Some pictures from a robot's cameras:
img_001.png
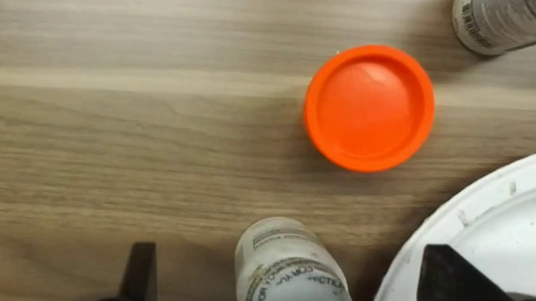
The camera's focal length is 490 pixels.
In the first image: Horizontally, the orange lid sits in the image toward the right.
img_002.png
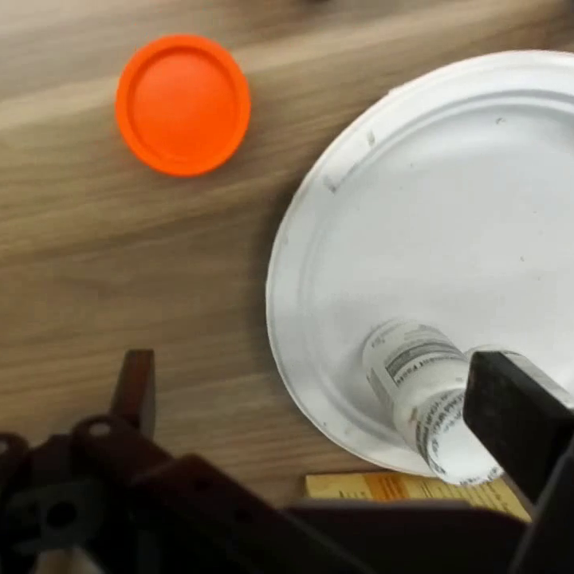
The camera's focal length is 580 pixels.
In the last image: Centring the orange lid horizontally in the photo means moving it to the right.
